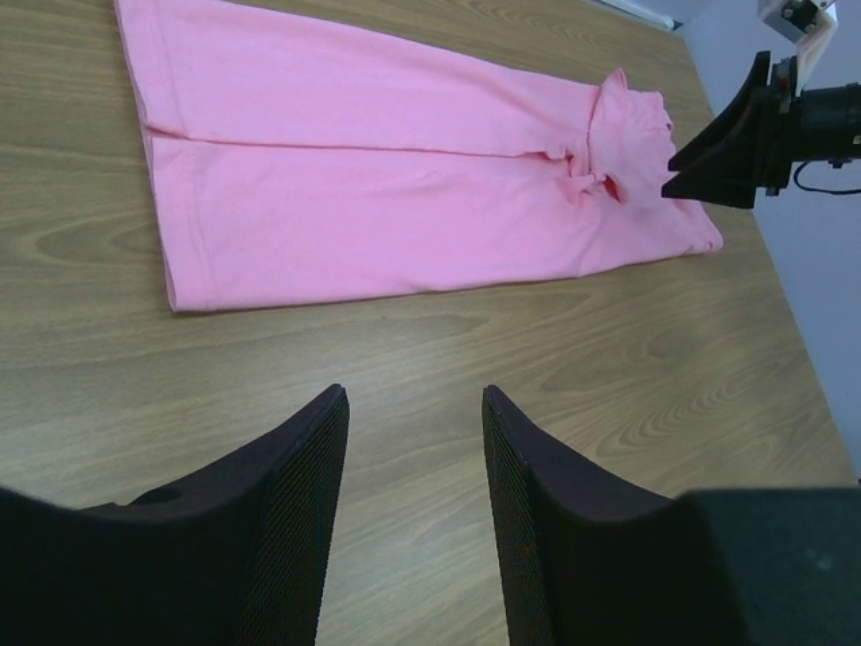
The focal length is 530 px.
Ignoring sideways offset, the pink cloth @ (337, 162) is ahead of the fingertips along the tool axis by 25.3 cm.
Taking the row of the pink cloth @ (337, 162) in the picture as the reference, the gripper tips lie below it.
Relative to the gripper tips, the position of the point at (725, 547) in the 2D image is lower.
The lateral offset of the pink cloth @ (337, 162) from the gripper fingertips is 6.4 cm left.
